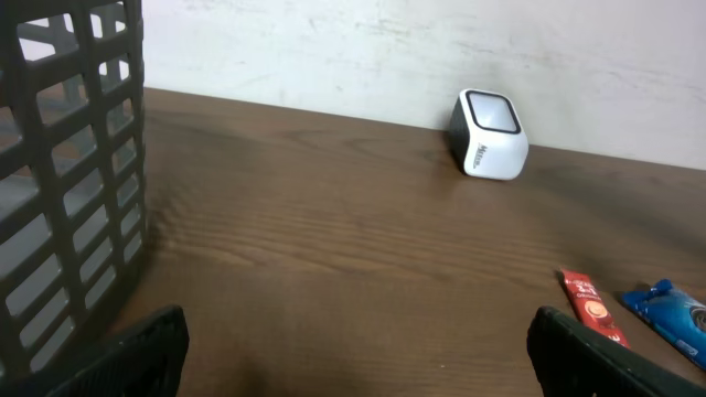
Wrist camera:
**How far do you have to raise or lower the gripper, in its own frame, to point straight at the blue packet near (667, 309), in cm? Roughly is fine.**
Down by 15 centimetres.

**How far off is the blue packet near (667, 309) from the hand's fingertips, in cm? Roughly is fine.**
~36 centimetres.

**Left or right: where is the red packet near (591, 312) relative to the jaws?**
Right.

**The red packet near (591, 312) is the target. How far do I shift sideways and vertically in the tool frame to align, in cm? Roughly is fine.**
Right by 21 centimetres, then down by 15 centimetres.

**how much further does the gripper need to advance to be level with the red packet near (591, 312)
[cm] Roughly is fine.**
~17 centimetres.

